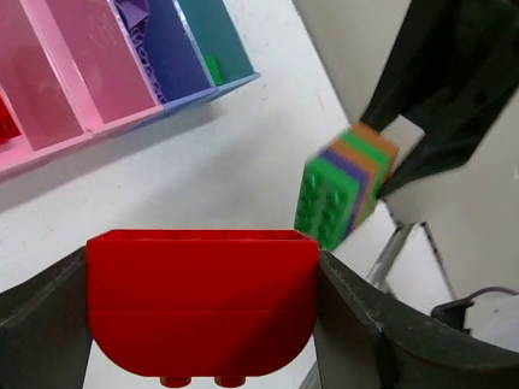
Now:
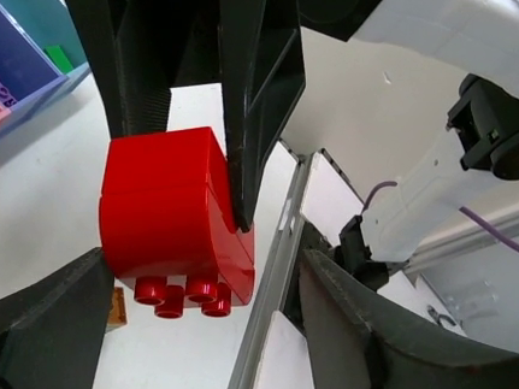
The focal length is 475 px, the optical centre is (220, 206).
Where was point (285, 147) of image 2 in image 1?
[388, 210]
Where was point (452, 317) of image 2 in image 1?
out of view
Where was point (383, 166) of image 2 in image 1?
[483, 259]
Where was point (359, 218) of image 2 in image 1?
[451, 307]
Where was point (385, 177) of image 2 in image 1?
[482, 271]
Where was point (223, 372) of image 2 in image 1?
out of view
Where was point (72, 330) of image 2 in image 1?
on the gripper
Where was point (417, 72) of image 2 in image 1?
out of view
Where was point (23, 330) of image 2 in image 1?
on the gripper
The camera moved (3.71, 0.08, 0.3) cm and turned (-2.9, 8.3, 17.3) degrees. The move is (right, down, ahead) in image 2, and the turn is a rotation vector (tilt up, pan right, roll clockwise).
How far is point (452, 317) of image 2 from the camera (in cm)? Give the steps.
Match in image 1: out of view, so can't triangulate
Estimated depth ≈ 107.6 cm
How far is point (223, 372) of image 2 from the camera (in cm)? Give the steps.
Match in image 1: out of view, so can't triangulate
Estimated depth ≈ 50.7 cm
